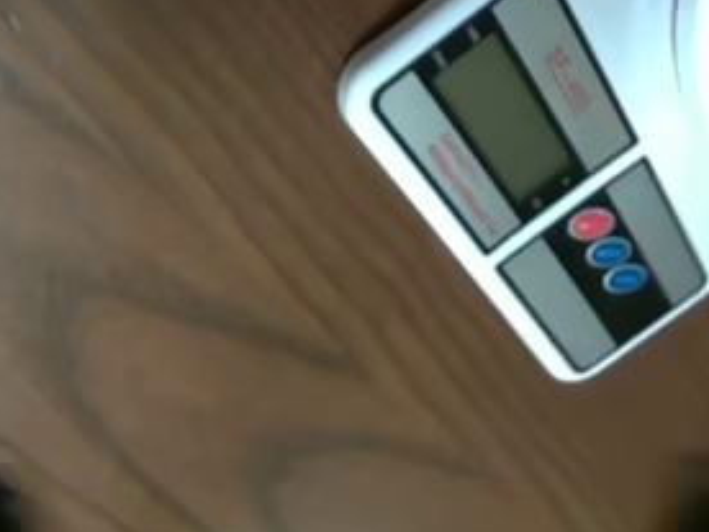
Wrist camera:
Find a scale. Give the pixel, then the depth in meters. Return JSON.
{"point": [558, 150], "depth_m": 0.234}
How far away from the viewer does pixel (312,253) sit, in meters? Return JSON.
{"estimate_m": 0.241}
